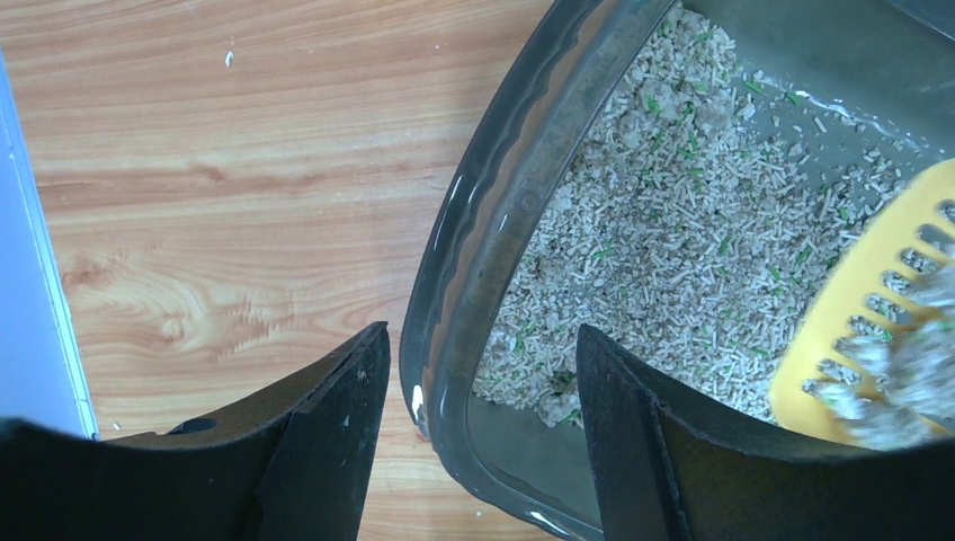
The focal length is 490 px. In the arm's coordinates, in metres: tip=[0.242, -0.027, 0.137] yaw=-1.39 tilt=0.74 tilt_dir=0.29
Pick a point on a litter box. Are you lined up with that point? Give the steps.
Litter box: pixel (532, 129)
Going straight down, the gripper lands at: (485, 322)
Gap right in the picture ≈ 0.013 m
Gap up in the picture ≈ 0.062 m
Picture right, in the arm's axes = (cos(yaw), sin(yaw)) = (cos(-1.39), sin(-1.39)) = (0.180, -0.984)
Picture up, in the arm's axes = (-sin(yaw), cos(yaw)) = (0.984, 0.180)
Move = gap right * picture right + gap up * picture up = 0.013 * (0.180, -0.984) + 0.062 * (0.984, 0.180) = (0.063, -0.002) m
Goal = tip + move = (0.242, -0.027) + (0.063, -0.002) = (0.305, -0.029) m
Length of the move = sqrt(0.063^2 + (-0.002)^2) = 0.063 m
Lined up (within 0.02 m)? 0.063 >= 0.02, so no
